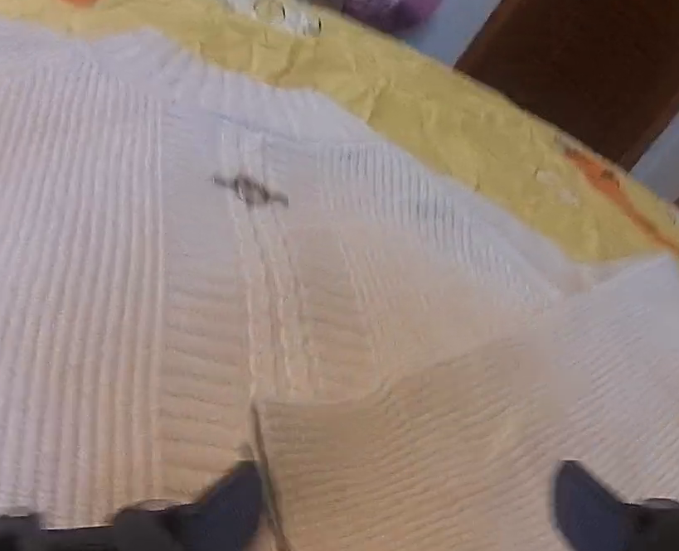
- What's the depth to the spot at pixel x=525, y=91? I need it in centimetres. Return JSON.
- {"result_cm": 228.0}
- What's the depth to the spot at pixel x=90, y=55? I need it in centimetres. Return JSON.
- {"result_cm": 28.3}
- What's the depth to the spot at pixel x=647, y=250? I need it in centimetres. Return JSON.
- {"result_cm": 52.4}
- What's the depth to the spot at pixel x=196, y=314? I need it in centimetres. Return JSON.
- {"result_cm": 20.6}
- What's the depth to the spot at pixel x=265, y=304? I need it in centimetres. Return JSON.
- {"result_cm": 22.5}
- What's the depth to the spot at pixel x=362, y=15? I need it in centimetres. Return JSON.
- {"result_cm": 181.5}
